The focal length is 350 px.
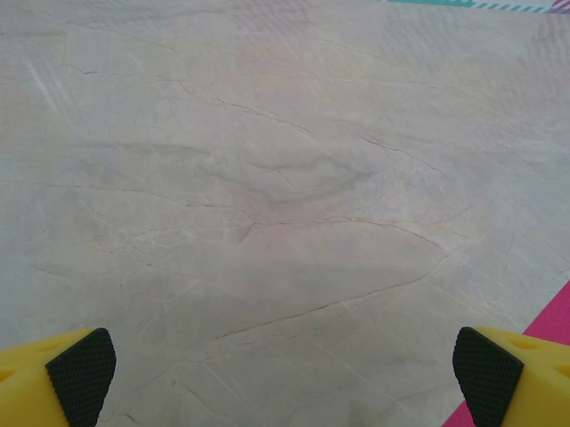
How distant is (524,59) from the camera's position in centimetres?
29.2

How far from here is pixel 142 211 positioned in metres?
0.18

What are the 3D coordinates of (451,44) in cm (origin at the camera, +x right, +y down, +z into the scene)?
(14.8, -14.7, 29.9)

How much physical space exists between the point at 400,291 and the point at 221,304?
0.08 m

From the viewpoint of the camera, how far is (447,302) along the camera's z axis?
15.9 centimetres

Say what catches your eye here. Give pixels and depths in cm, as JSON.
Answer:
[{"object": "sheet", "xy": [557, 321], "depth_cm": 15.7}]

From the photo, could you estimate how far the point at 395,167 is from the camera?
0.683 feet

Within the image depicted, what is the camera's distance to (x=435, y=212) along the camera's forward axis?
0.623 feet

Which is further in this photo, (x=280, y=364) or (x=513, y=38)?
(x=513, y=38)

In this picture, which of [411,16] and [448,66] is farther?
[411,16]

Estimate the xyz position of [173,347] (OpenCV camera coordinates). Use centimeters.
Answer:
(-4.3, 5.4, 14.1)

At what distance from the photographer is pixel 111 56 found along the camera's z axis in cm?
25.3

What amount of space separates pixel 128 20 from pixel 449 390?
0.33 metres

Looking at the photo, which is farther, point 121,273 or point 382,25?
point 382,25

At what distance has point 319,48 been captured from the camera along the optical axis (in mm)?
278

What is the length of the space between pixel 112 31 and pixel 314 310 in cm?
26.8

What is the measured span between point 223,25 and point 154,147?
14.8 cm

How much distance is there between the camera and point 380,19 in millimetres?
316
